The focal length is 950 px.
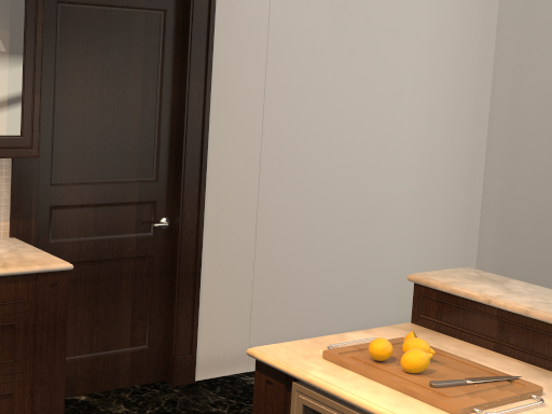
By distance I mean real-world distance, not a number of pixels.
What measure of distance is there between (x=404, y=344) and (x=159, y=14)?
8.75 ft

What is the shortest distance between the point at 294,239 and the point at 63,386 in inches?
78.1

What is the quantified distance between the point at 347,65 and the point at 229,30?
3.00 ft

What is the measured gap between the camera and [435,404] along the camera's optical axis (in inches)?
107

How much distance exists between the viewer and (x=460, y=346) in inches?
131

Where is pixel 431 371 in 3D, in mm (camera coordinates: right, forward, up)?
(465, 2973, -494)

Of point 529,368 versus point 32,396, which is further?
point 32,396

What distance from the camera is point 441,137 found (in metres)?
6.45

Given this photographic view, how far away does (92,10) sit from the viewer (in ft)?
15.7

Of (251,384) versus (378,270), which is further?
(378,270)

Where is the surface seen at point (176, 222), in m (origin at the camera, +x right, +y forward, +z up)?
(-0.55, 5.24, -0.09)

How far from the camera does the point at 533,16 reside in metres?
6.41

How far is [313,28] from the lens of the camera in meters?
5.61

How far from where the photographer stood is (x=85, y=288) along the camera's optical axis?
5.02 metres

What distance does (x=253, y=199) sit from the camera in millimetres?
5533

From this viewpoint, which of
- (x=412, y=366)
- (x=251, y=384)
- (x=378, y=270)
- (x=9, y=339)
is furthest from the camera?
(x=378, y=270)

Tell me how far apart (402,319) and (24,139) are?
3.18m

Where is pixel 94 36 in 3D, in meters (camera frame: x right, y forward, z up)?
(-0.93, 4.81, 0.88)

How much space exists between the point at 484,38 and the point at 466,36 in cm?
19

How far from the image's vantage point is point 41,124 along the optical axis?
15.4 feet

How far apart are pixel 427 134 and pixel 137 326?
2.36 meters

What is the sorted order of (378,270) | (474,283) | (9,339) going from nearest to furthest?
(474,283) → (9,339) → (378,270)

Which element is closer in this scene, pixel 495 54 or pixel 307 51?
pixel 307 51
